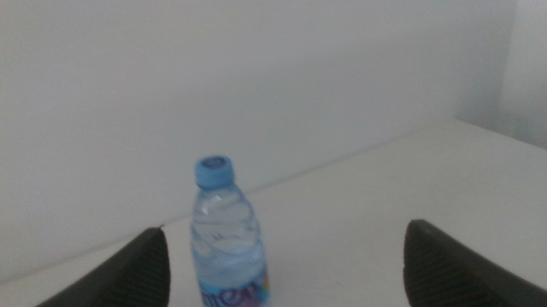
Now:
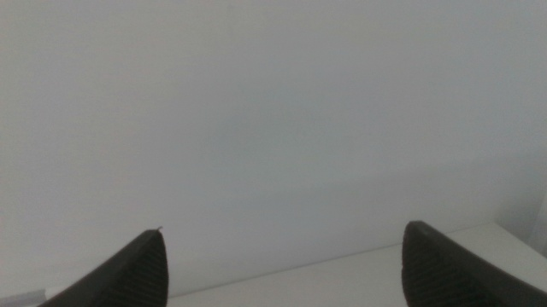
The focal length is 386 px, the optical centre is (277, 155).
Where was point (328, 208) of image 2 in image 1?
[250, 115]
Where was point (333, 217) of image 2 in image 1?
[259, 129]
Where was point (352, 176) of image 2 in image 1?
[274, 67]
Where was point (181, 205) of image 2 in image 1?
[17, 118]
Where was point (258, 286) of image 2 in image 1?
[168, 230]
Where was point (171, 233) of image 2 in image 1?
[13, 166]
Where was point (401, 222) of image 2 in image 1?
[346, 131]
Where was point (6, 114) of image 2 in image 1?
out of view
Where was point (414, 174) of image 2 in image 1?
[354, 63]
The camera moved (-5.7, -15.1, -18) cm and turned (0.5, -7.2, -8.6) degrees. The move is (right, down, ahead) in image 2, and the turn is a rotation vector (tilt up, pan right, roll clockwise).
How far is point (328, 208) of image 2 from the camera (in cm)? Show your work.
Same point in image 1: (250, 115)
Lens distortion: small
Corrected for the turn = (250, 115) rotated by (-0.5, 7.2, 8.6) degrees = (304, 118)
Disparity in y = 118 − 208 = -90 px
Pixels from centre = 118 − 155 = -37 px
Depth = (focal length × move down − pixels from centre × move ahead) / disparity = (386 × (-15.1) − (-37) × (-18)) / (-90) = (-5828.6 − 666) / (-90) = -6494.6 / (-90) = 72.2 cm
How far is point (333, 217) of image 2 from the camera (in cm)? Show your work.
Same point in image 1: (259, 129)
Lens distortion: small
Corrected for the turn = (259, 129) rotated by (-0.5, 7.2, 8.6) degrees = (311, 134)
Disparity in y = 134 − 217 = -83 px
Pixels from centre = 134 − 155 = -21 px
Depth = (focal length × move down − pixels from centre × move ahead) / disparity = (386 × (-15.1) − (-21) × (-18)) / (-83) = (-5828.6 − 378) / (-83) = -6206.6 / (-83) = 74.8 cm
